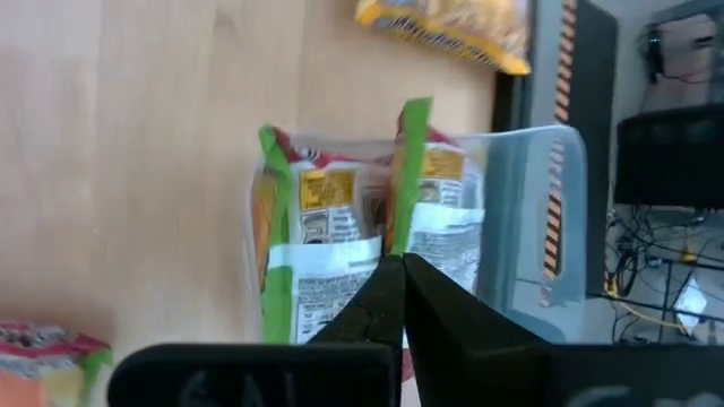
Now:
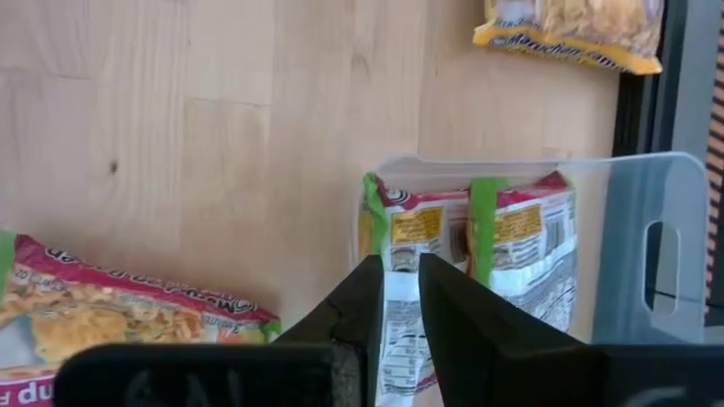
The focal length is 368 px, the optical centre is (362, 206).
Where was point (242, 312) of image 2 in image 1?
[47, 344]
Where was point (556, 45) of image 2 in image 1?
[439, 35]
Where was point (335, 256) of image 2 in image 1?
[194, 260]
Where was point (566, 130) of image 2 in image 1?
[448, 124]
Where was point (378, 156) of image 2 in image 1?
[248, 140]
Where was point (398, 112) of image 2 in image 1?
[273, 89]
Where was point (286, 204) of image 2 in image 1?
[124, 195]
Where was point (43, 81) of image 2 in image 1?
out of view
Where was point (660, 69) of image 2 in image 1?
[528, 71]
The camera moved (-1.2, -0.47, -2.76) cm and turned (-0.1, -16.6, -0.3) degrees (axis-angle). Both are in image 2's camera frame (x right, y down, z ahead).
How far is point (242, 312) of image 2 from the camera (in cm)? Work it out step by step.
In image 1: (47, 344)
Lens distortion: small
Corrected for the turn = (47, 344) rotated by (0.1, 16.6, 0.3) degrees = (198, 319)
Shift in x = 198 − 242 = -44 px
Pixels from centre = 198 − 362 = -164 px
Depth = (focal length × move right − pixels from centre × move ahead) / shift = (368 × (-1.2) − (-164) × (-2.76)) / (-44) = (-441.6 − 452.64) / (-44) = -894.24 / (-44) = 20.3 cm
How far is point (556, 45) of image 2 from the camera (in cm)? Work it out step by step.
In image 1: (439, 35)
Lens distortion: small
Corrected for the turn = (439, 35) rotated by (0.1, 16.6, 0.3) degrees = (562, 16)
Shift in y = 16 − 45 = -29 px
Pixels from centre = 16 − 206 = -190 px
Depth = (focal length × move down − pixels from centre × move ahead) / shift = (368 × (-0.47) − (-190) × (-2.76)) / (-29) = (-172.96 − 524.4) / (-29) = -697.36 / (-29) = 24.0 cm
